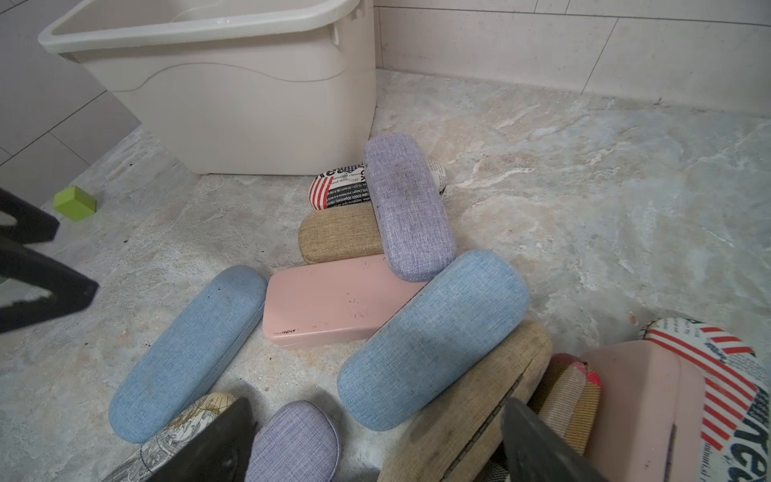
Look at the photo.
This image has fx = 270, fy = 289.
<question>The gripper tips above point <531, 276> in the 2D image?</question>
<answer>no</answer>
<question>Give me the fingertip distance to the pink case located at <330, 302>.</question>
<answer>15.9 cm</answer>
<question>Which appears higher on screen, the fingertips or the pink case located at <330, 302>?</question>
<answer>the pink case located at <330, 302></answer>
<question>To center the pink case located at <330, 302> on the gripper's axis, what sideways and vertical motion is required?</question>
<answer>left 4.1 cm, down 5.9 cm</answer>
